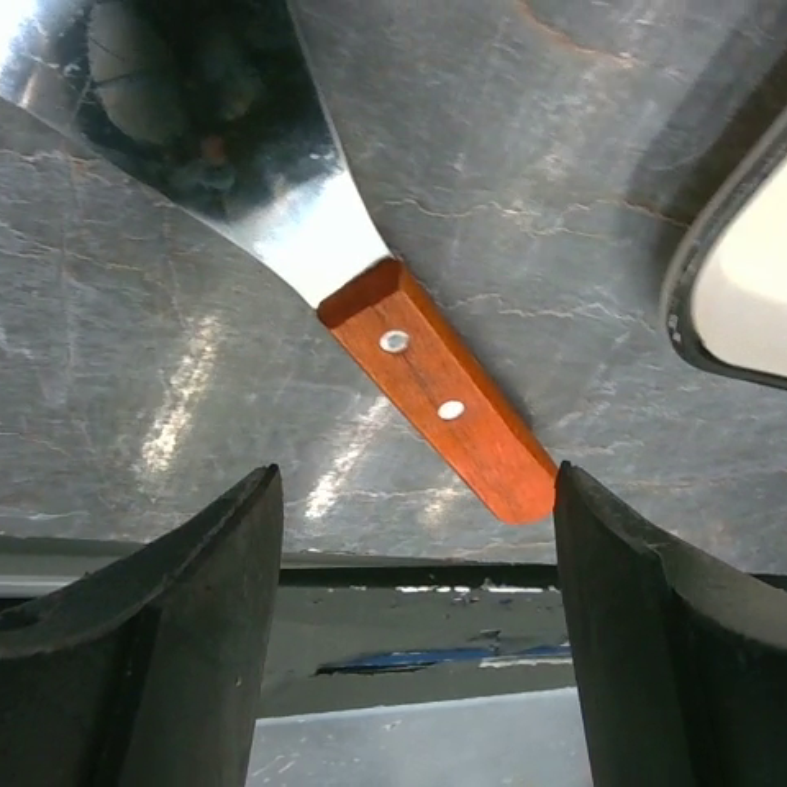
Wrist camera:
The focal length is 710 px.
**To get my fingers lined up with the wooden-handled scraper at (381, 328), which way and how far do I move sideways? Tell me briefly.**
Approximately 0.9 cm to the left.

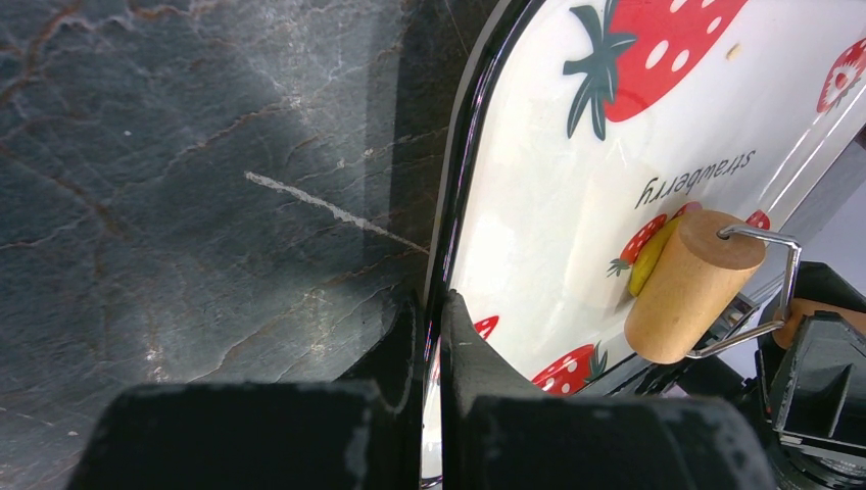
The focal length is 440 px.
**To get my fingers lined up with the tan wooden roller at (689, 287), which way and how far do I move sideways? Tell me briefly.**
Approximately 12.9 cm to the right.

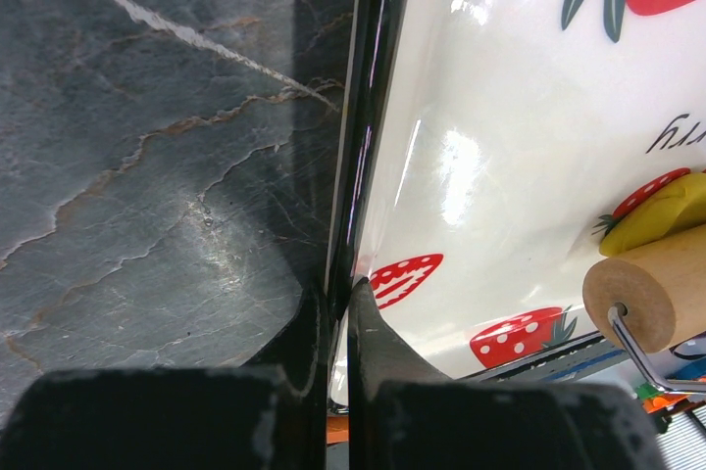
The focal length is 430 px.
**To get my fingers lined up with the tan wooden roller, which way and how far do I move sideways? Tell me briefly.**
Approximately 12.8 cm to the right.

